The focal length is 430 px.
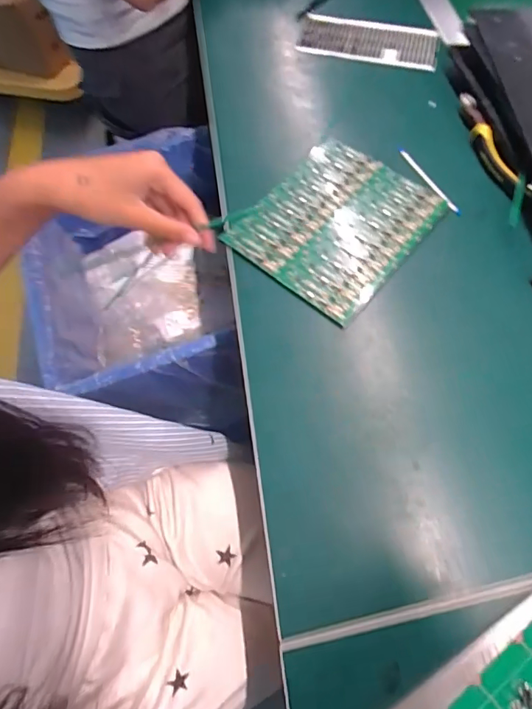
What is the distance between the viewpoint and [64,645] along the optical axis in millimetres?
390

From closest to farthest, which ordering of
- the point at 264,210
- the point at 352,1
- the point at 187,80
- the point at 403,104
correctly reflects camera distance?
the point at 264,210 → the point at 403,104 → the point at 352,1 → the point at 187,80

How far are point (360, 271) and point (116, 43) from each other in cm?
63.3

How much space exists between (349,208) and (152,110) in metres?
0.530

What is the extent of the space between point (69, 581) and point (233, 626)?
178mm

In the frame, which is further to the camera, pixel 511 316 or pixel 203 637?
pixel 203 637

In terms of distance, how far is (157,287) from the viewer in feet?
2.553

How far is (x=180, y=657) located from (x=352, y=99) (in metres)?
0.667

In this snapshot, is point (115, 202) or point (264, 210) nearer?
point (115, 202)

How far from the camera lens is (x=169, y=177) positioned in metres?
0.337

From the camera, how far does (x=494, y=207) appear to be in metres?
0.426

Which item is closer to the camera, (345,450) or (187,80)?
(345,450)

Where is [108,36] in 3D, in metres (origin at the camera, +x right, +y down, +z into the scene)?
(-0.252, -0.526, 0.717)

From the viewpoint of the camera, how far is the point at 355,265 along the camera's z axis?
1.412ft

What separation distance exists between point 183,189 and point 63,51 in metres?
1.233

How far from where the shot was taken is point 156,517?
1.598 ft

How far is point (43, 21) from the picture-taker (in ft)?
3.735

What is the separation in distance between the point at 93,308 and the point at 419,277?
54.3 cm

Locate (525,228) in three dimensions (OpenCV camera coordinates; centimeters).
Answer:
(27.1, -13.1, 40.5)

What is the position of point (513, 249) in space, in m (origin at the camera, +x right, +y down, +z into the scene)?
(0.257, -0.109, 0.404)

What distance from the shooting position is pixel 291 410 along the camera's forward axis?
1.320 ft

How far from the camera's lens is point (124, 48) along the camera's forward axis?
731mm

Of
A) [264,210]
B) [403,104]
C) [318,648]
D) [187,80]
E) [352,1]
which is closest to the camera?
[318,648]
